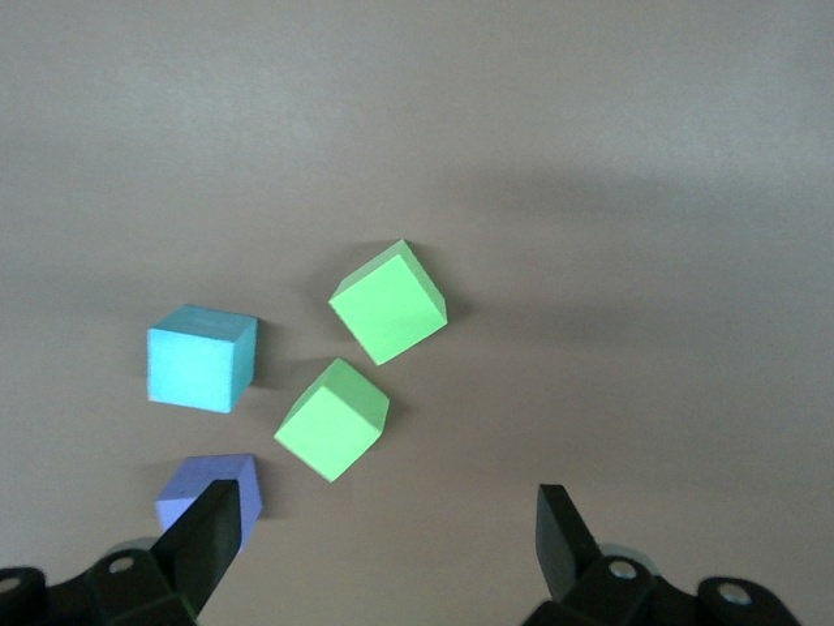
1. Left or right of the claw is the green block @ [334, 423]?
Left.
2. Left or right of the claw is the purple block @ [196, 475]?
Left.
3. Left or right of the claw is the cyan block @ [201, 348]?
Left.
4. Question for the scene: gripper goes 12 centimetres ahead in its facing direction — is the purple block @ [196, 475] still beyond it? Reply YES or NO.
YES.
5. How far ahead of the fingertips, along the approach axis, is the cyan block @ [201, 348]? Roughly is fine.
~20 centimetres.
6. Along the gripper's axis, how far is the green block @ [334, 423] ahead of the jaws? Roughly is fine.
~22 centimetres.
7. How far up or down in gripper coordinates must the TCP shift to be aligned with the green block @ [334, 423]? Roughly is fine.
4 centimetres down.
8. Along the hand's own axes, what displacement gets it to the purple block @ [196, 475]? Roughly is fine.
18 centimetres to the left, 10 centimetres down, 26 centimetres forward.
